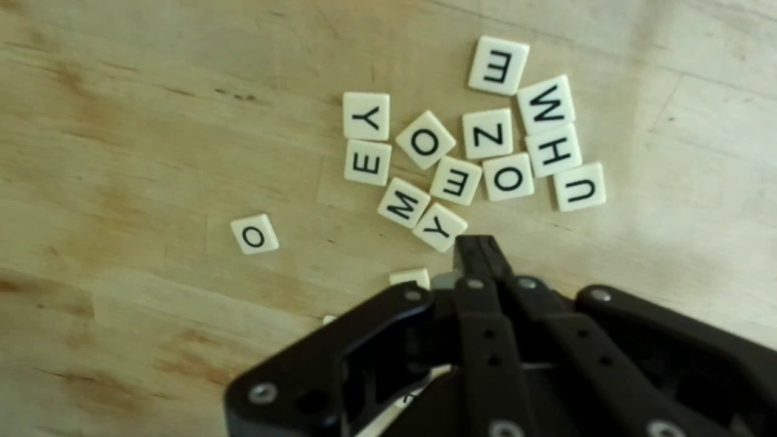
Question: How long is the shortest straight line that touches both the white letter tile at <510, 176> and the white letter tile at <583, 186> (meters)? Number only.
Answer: 0.009

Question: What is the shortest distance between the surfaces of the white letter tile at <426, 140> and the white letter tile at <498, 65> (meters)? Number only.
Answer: 0.018

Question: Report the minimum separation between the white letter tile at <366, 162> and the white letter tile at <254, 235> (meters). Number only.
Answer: 0.046

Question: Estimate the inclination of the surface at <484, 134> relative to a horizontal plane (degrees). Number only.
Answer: 0

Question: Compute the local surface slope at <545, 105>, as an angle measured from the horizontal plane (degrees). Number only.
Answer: 1

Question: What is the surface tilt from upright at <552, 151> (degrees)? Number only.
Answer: 90

